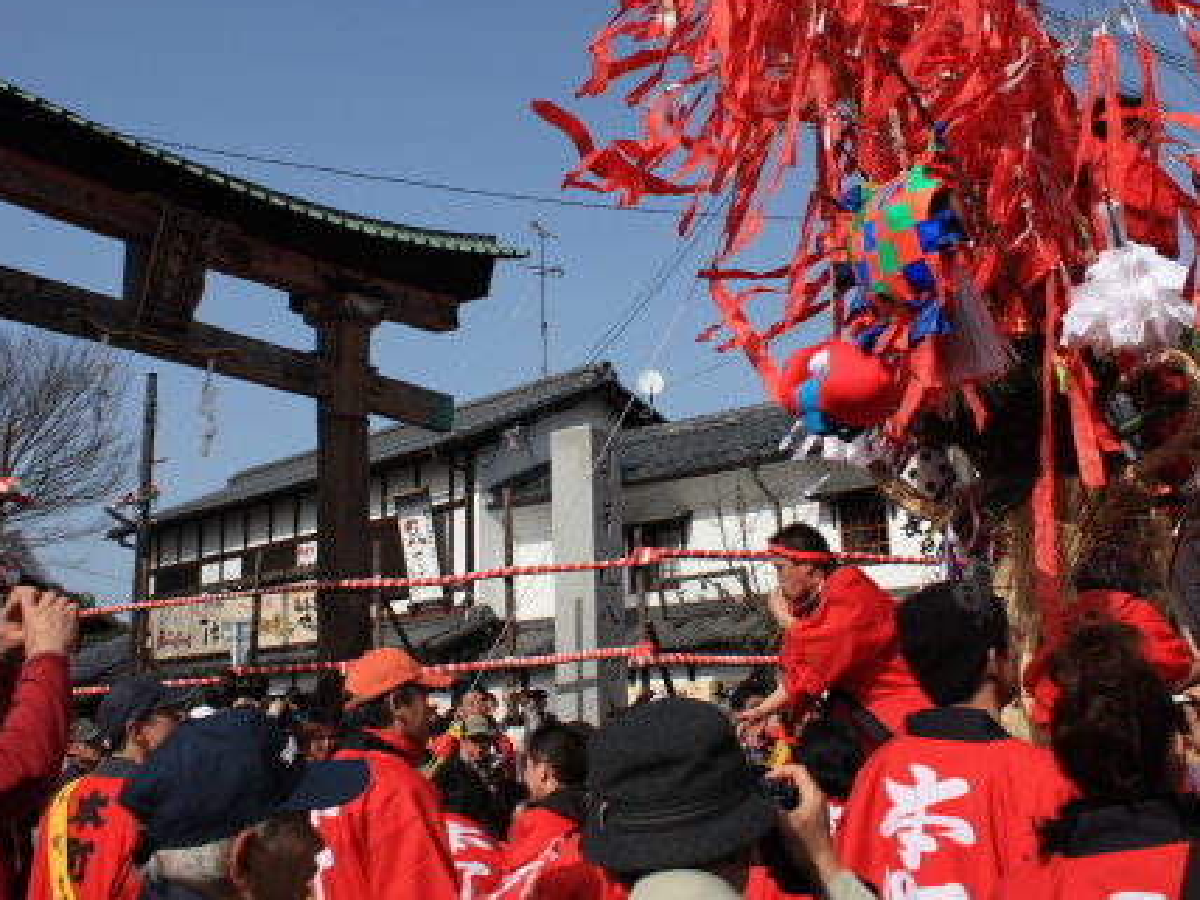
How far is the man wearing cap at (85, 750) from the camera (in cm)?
547.3
